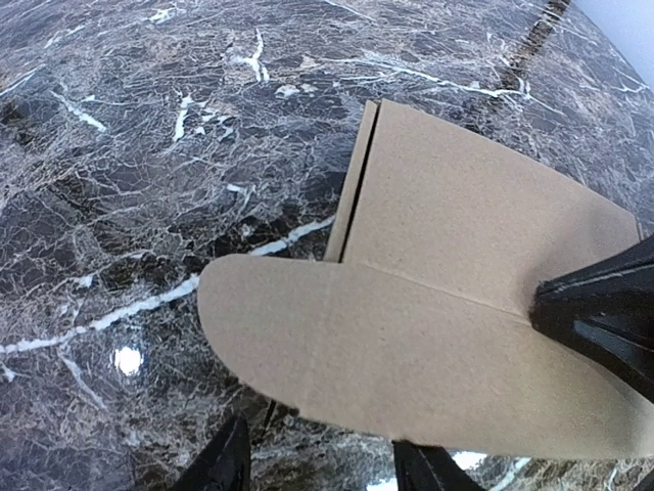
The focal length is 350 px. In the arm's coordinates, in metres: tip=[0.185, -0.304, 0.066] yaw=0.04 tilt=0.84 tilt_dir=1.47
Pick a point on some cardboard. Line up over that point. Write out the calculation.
Cardboard: pixel (399, 338)
Where the gripper would land: (306, 419)
Offset right in the picture ≈ 0.020 m
Offset up in the picture ≈ 0.027 m
Picture right, in the arm's axes = (cos(yaw), sin(yaw)) = (cos(0.04), sin(0.04)) = (0.999, 0.040)
Picture up, in the arm's axes = (-sin(yaw), cos(yaw)) = (-0.040, 0.999)
Move = offset right × picture right + offset up × picture up = 0.020 × (0.999, 0.040) + 0.027 × (-0.040, 0.999) = (0.019, 0.028) m
New position = tip + move = (0.185, -0.304) + (0.019, 0.028) = (0.204, -0.276) m
Distance to move = √(0.019² + 0.028²) = 0.034 m
Lined up before the move (within 0.02 m)? 0.034 ≥ 0.02, so no
